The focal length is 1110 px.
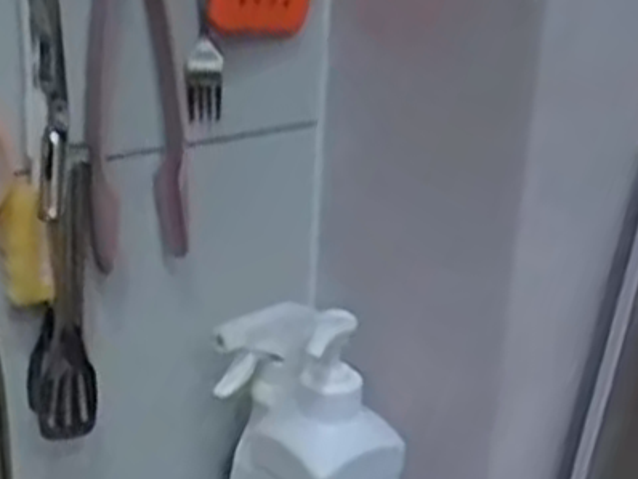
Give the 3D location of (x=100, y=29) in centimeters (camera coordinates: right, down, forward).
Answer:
(-12.8, -12.2, 65.1)

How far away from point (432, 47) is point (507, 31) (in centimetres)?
5.6

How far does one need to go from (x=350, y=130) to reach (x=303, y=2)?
102 mm

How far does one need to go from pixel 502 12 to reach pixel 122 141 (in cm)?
24.7

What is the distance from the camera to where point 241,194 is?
2.705ft

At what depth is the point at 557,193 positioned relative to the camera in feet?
2.394

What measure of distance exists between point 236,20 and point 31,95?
133 millimetres

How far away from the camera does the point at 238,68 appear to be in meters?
0.781

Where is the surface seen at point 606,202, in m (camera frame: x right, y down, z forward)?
(0.179, -0.022, 0.714)

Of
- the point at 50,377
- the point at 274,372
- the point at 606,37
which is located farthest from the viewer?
the point at 274,372

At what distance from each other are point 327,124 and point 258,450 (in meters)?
0.229

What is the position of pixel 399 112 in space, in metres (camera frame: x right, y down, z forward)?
(0.053, -0.084, 0.751)

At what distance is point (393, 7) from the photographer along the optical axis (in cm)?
68.2

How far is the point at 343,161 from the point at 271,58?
0.090m

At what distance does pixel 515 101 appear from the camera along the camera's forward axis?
0.690 m

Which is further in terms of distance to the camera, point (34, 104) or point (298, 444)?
point (298, 444)

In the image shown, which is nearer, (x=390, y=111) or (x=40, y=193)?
(x=40, y=193)

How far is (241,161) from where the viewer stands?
81.1 cm

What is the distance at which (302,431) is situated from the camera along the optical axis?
70.3 cm

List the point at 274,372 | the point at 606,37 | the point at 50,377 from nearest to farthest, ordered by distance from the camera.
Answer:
the point at 606,37 → the point at 50,377 → the point at 274,372

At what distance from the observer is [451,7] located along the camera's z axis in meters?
0.653

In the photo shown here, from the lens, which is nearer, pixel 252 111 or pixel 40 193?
pixel 40 193

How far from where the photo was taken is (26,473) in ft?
2.402
